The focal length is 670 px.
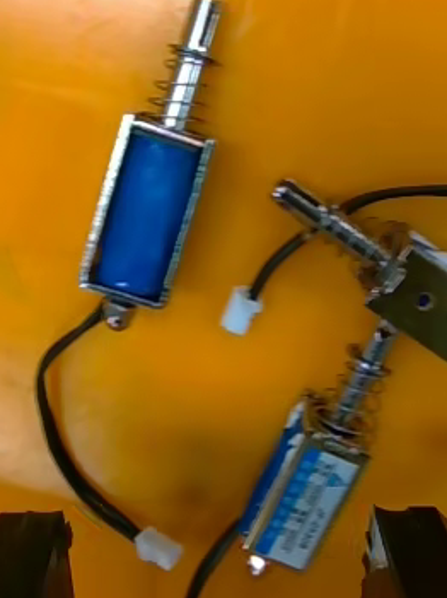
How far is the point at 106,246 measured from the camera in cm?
11.2

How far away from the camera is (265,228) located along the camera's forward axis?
125 millimetres

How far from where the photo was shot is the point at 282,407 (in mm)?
138

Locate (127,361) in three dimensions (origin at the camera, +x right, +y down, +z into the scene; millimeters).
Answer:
(-19, 12, 137)

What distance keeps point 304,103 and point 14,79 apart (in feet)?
0.172

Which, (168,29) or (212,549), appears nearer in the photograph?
(168,29)

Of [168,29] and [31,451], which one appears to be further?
[31,451]

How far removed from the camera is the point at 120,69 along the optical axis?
4.54 inches

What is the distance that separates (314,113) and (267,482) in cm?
7.1

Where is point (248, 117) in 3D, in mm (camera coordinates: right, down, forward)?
(4, -33, 117)

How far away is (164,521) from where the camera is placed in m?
0.150

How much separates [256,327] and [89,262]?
0.037 m

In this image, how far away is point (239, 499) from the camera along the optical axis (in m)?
0.147

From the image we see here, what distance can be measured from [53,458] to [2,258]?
43mm

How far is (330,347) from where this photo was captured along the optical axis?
13.3cm

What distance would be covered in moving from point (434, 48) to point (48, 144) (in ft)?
0.233

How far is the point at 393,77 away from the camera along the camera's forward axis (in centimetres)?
11.4

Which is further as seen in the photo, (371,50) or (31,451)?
(31,451)

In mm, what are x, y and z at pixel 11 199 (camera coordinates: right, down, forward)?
(-40, -19, 125)

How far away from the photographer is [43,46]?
0.376 ft

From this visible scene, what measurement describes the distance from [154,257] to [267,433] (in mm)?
49
